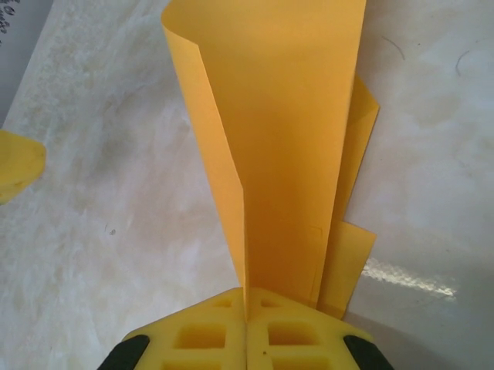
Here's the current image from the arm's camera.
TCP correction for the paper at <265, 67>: Right by 0.6 cm / up by 6.4 cm
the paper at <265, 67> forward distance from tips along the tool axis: 4.7 cm
